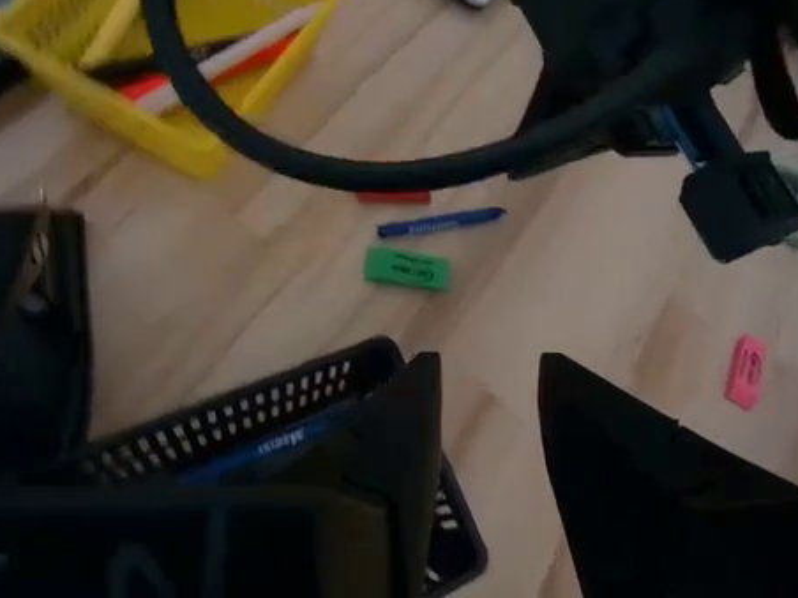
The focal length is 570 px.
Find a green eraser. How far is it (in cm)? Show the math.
Pixel: (394, 269)
Edge pixels: (366, 263), (449, 273)
Span in the image = √((449 − 366)² + (273 − 263)²) = 84 px
Real span ≈ 4.9 cm
Depth = focal length × real span / span in the image = 570 × 4.9 / 84 = 33.2 cm
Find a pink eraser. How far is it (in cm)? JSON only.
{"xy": [747, 369], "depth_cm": 39.8}
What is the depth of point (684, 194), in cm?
20.5
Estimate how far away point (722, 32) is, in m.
0.168
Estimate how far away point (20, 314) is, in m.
0.251
